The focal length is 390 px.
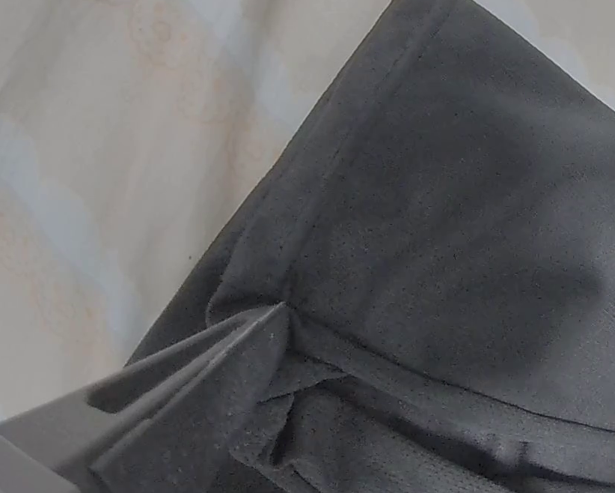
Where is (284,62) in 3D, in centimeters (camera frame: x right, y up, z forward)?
(-0.9, 5.2, 10.8)

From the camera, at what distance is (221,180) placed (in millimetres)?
112

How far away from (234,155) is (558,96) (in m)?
0.10

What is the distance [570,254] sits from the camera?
0.11 meters

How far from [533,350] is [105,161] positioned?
5.51 inches

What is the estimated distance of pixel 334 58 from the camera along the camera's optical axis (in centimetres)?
10.9

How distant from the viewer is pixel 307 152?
10.6 centimetres

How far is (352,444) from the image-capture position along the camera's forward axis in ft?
0.38

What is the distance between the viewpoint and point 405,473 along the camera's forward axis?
113 mm

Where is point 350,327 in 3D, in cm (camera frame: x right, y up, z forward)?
(1.1, -2.2, 11.2)

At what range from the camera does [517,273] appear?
0.11 m

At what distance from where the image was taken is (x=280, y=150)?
0.370 ft

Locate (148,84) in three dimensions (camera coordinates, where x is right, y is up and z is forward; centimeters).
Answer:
(-4.8, 4.2, 10.8)

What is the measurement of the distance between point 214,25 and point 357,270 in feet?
0.27

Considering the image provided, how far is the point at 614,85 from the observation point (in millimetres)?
109

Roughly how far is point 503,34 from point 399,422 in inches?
5.02

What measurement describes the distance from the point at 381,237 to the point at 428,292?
0.069 ft
